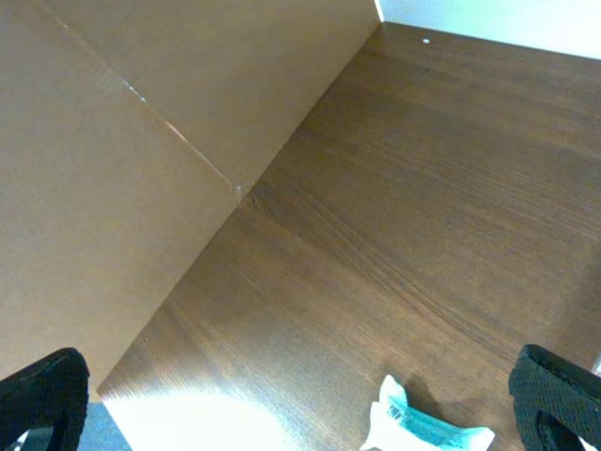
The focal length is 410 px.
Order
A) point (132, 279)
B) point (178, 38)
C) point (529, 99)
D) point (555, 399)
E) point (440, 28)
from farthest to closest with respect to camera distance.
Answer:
1. point (440, 28)
2. point (132, 279)
3. point (529, 99)
4. point (178, 38)
5. point (555, 399)

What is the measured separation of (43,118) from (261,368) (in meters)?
0.395

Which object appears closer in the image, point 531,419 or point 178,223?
point 531,419

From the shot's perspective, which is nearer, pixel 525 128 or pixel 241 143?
pixel 525 128

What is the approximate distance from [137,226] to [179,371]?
0.220 metres

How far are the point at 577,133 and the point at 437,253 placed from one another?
23.6 centimetres

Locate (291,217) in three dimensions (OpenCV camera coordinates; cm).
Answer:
(-1.4, -1.3, 63.8)

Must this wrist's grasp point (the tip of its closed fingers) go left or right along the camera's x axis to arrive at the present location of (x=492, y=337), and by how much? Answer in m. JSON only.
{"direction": "right", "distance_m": 0.212}

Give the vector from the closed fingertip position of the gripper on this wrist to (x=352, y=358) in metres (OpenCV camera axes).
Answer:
(0.062, 0.131, 0.405)

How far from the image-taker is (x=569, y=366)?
0.082m

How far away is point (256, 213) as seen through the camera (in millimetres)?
672

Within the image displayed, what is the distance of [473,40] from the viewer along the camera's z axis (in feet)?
2.097

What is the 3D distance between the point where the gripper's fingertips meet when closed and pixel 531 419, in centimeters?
5.0

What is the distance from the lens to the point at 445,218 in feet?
1.734

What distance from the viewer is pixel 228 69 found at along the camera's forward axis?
1.896 ft

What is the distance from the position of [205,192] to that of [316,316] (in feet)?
0.849

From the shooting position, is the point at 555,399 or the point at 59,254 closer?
the point at 555,399

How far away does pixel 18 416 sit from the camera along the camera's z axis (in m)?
0.069

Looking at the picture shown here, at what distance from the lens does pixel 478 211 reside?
0.513 m

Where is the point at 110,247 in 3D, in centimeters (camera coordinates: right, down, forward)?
(-26.1, 3.0, 56.7)

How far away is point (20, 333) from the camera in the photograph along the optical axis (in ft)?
1.738

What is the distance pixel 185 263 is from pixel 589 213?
0.569m

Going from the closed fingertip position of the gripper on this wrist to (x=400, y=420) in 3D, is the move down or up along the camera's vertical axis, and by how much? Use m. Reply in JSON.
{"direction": "down", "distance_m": 0.166}

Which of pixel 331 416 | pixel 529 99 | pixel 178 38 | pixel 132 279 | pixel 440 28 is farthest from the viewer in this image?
pixel 440 28

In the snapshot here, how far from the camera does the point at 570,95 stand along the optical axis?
52.9cm

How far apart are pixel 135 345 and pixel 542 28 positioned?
0.771m

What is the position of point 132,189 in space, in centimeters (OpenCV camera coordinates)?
(-22.6, -4.8, 55.4)
